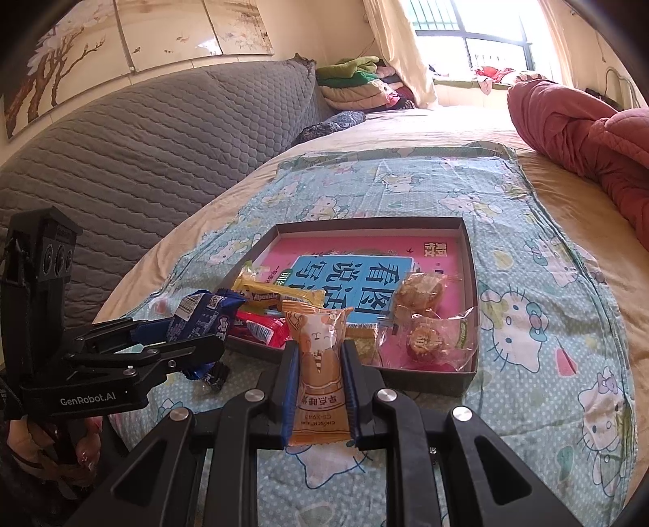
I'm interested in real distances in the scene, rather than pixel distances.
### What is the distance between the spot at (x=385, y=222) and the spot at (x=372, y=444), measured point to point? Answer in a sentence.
The distance of the spot at (x=385, y=222) from the spot at (x=372, y=444) is about 318 mm.

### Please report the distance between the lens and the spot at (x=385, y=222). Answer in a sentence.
Looking through the camera, the spot at (x=385, y=222) is about 341 mm away.

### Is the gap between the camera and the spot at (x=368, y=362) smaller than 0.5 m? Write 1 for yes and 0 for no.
1

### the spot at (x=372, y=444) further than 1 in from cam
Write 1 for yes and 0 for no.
1

